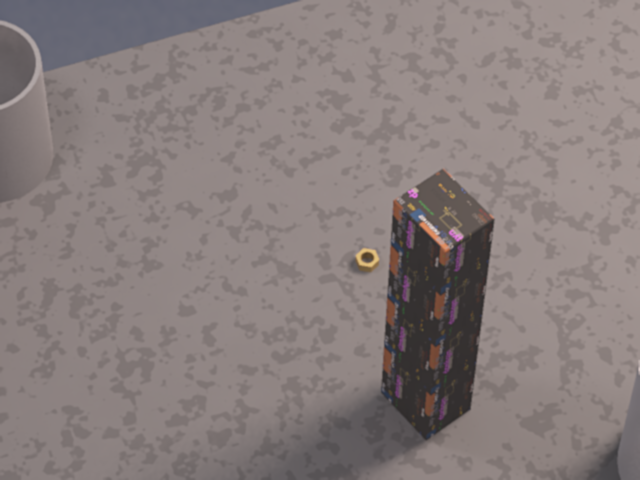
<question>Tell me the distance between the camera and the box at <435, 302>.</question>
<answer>1.27 m.</answer>
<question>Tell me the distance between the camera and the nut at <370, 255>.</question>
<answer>1.47 m.</answer>
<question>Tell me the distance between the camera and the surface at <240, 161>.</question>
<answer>1.51 m.</answer>
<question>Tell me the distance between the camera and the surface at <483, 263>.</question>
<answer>1.27 m.</answer>
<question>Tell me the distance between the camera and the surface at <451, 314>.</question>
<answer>1.29 m.</answer>
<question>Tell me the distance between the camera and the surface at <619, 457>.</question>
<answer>1.38 m.</answer>
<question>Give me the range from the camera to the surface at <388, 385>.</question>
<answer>1.40 m.</answer>
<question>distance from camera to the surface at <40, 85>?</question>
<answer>1.44 m.</answer>
